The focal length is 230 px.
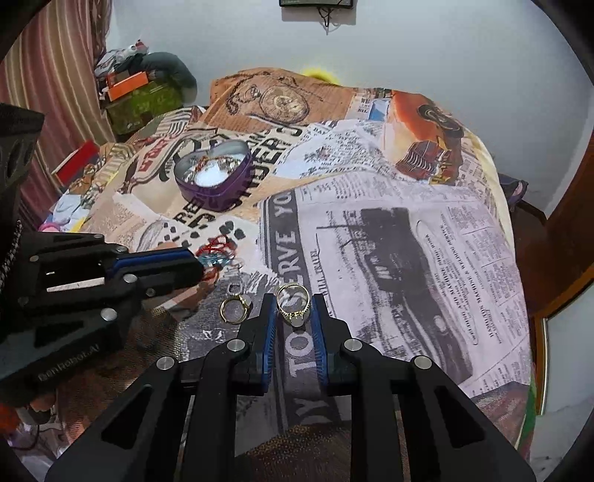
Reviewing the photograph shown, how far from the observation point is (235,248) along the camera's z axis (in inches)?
6.65

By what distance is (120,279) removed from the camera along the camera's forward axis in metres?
0.089

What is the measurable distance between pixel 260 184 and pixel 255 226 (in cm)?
10.9

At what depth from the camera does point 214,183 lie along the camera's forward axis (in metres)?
0.246

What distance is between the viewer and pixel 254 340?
84 millimetres

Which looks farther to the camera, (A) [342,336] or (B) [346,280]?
(B) [346,280]

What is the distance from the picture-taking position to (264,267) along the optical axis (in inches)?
6.30

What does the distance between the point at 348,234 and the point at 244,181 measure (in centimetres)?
14.3

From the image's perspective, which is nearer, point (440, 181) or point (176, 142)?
point (440, 181)

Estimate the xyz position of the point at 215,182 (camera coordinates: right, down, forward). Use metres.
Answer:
(-0.084, -0.071, 0.246)

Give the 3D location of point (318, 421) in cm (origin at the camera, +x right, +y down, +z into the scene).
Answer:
(1.3, 8.0, 8.1)

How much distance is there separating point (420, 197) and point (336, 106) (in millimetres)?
471

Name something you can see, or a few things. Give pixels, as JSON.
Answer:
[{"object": "gold ring", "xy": [293, 300]}]

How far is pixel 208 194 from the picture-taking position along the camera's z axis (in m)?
0.232

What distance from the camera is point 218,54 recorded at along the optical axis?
1.070m

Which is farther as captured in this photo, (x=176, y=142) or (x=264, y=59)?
(x=264, y=59)

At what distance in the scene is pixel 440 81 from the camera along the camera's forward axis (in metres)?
0.825

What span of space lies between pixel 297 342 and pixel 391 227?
0.441 ft
